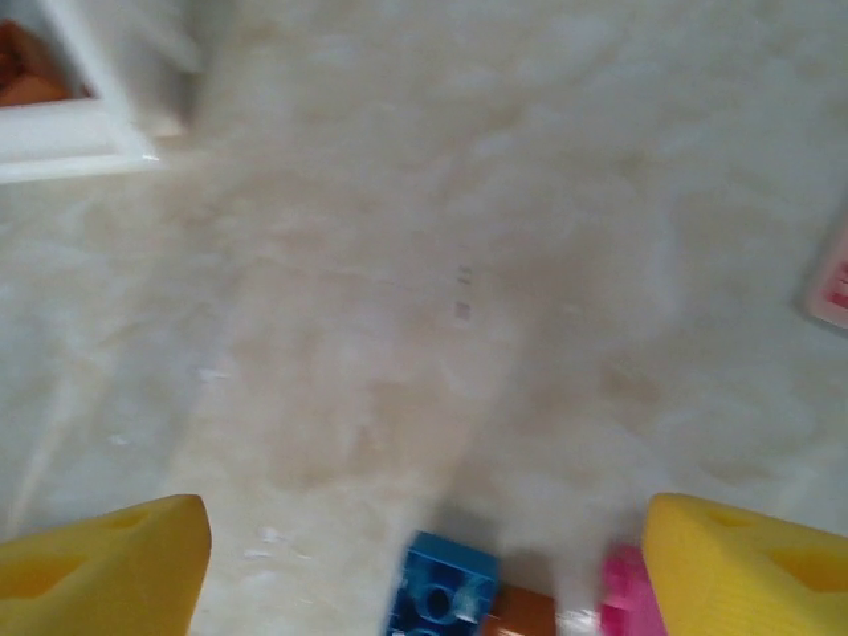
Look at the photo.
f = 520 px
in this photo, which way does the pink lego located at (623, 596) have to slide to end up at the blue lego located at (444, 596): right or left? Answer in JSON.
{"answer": "left"}
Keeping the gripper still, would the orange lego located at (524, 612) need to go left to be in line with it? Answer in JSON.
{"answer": true}
